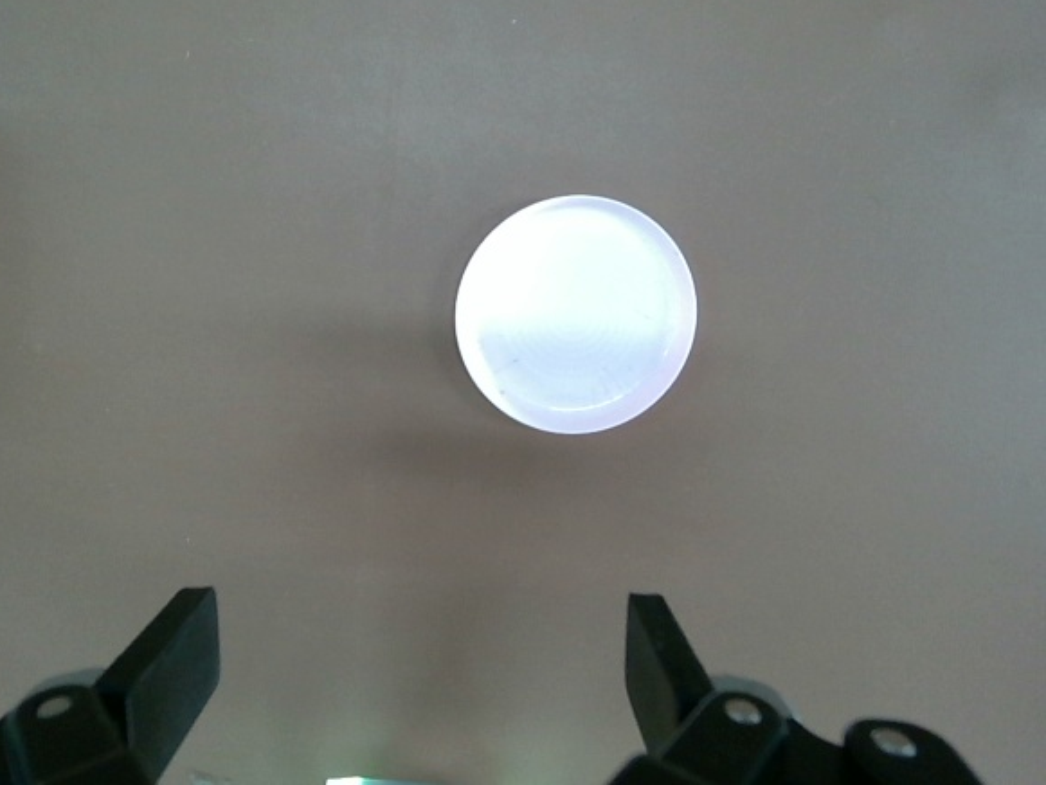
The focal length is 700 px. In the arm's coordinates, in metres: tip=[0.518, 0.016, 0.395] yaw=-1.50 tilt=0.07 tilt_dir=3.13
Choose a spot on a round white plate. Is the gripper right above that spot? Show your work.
Round white plate: pixel (575, 312)
Where the gripper would land: (458, 340)
Gap right in the image ≈ 0.091 m
Gap up in the image ≈ 0.020 m
Image right, in the arm's axes = (cos(yaw), sin(yaw)) = (cos(-1.50), sin(-1.50)) = (0.071, -0.997)
Image up, in the arm's axes = (-sin(yaw), cos(yaw)) = (0.997, 0.071)
Move = gap right × image right + gap up × image up = 0.091 × (0.071, -0.997) + 0.020 × (0.997, 0.071) = (0.026, -0.089) m
Target = tip + move = (0.518, 0.016) + (0.026, -0.089) = (0.544, -0.073) m
Length of the move = √(0.026² + (-0.089)²) = 0.093 m
Lined up (within 0.02 m)? 0.093 ≥ 0.02, so no
